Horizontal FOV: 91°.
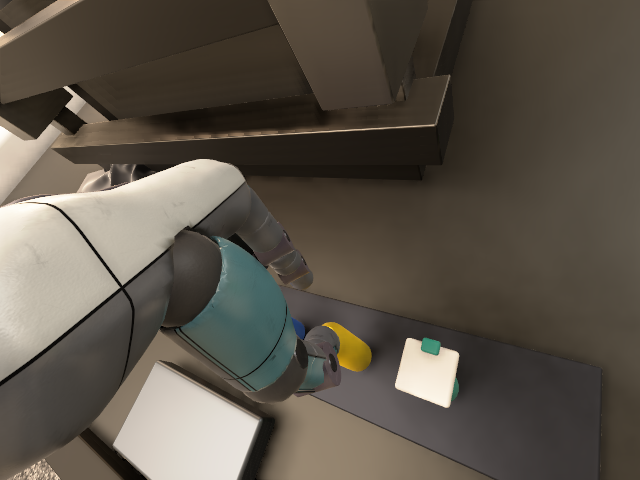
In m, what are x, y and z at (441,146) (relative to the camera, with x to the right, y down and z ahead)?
(0.106, -0.082, 0.273)

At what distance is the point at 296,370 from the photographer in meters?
0.12

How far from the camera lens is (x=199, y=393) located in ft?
1.00

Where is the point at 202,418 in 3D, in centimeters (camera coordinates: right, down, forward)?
(-11.0, 16.7, 29.2)

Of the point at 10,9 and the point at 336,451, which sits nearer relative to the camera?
the point at 336,451

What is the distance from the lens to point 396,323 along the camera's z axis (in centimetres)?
27.7

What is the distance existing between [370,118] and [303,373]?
0.23 metres

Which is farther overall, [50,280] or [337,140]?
[337,140]

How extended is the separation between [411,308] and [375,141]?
15.8cm

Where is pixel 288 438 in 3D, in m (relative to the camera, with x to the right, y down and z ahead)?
(-0.028, 0.176, 0.277)

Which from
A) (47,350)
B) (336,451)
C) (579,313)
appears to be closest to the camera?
(47,350)

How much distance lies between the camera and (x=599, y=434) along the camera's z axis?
194mm

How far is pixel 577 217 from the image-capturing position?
0.27 meters

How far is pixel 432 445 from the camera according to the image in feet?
0.74

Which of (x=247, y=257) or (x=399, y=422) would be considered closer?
(x=247, y=257)

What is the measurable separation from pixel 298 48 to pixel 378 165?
17.1 cm

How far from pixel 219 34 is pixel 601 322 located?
35.9 centimetres

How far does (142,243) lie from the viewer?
0.08 meters

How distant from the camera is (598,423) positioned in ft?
0.64

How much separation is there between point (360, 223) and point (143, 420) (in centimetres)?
30.6

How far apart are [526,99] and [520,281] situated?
0.22 metres

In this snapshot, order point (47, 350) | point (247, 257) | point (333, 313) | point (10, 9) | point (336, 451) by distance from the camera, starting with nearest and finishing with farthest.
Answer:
point (47, 350) < point (247, 257) < point (336, 451) < point (333, 313) < point (10, 9)

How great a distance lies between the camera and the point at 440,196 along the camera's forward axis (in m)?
0.33
